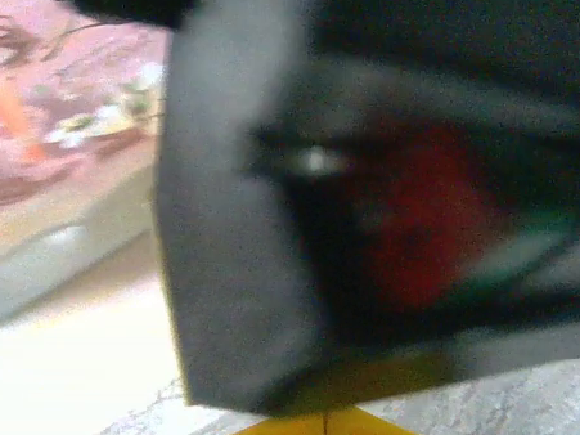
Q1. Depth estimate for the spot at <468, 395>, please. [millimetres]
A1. 149

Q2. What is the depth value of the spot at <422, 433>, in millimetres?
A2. 146

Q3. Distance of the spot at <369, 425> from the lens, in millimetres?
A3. 80

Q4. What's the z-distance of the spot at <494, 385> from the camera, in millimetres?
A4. 149

